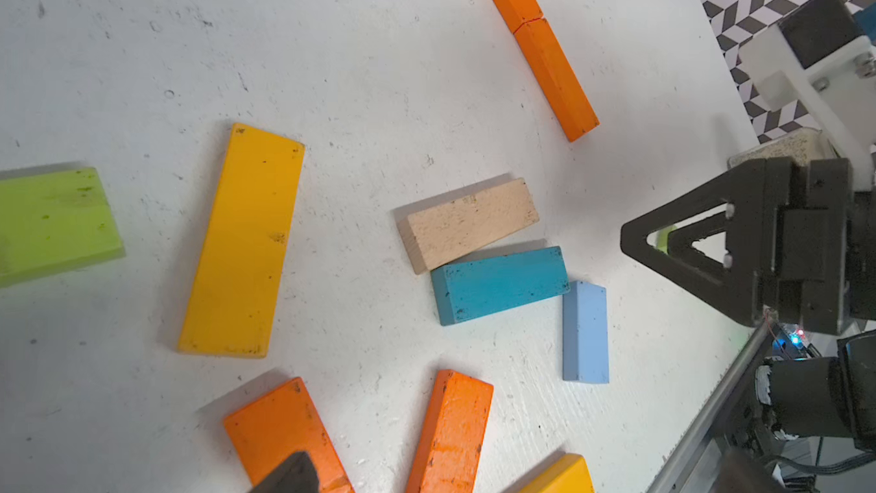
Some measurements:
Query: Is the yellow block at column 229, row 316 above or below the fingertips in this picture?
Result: above
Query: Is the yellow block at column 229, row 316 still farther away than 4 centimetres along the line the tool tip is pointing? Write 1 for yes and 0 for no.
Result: 1
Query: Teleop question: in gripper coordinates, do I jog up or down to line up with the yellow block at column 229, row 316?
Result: down
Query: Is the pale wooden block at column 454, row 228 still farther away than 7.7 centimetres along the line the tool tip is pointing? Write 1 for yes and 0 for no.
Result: 1
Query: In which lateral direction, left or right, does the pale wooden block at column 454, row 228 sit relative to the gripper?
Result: left
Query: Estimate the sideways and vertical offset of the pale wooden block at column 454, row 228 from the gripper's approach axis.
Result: 2.1 centimetres to the left / 3.1 centimetres down
